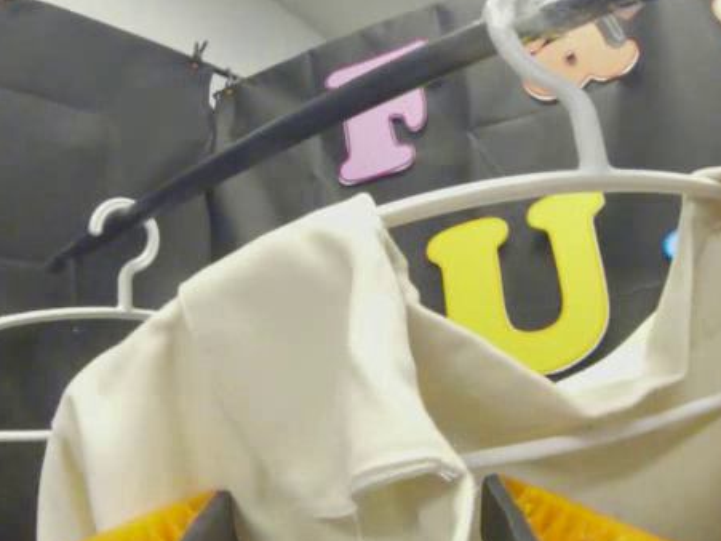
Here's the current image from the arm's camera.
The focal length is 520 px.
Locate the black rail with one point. (448,53)
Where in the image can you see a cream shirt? (304,421)
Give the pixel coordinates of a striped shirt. Can't see any striped shirt.
